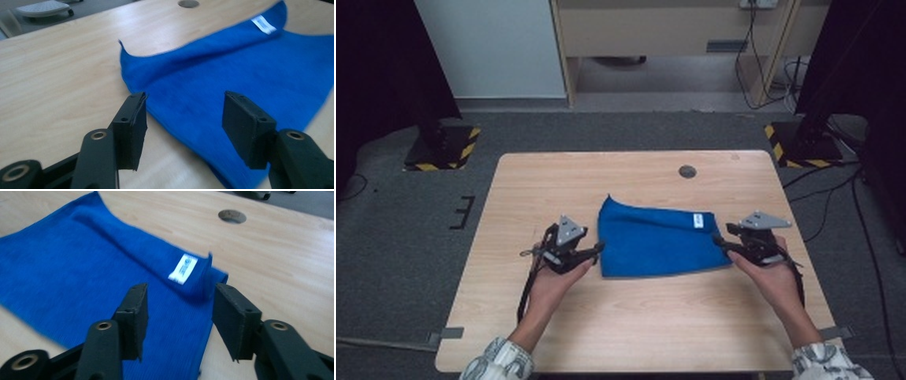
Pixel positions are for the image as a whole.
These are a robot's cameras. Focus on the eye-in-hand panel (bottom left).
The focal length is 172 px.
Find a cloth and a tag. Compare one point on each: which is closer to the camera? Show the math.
Cloth: pixel (79, 266), depth ≈ 22.1 cm
Tag: pixel (183, 268), depth ≈ 19.2 cm
Depths: 19.2 < 22.1
Closer: tag
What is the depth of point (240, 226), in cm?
28.5
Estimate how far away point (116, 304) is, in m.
0.185
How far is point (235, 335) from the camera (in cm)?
7.5
